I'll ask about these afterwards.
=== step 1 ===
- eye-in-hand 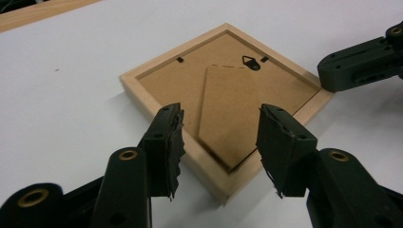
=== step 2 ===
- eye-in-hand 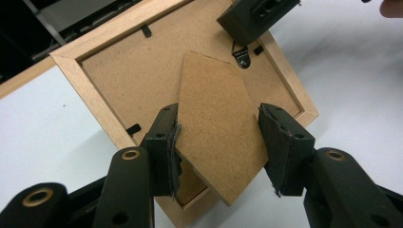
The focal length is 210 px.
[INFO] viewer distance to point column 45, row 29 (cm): 138.1
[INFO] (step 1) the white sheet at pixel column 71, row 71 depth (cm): 20.7
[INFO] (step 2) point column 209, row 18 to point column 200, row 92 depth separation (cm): 2.8
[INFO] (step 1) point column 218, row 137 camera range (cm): 12.8
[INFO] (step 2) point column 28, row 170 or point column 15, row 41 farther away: point column 15, row 41
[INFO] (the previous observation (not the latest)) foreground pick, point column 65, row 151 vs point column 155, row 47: point column 65, row 151
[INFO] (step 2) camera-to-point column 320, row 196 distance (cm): 6.3
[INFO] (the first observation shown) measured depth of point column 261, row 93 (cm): 15.7
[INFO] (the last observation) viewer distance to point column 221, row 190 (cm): 7.2
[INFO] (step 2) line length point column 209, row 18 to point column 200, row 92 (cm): 5.6
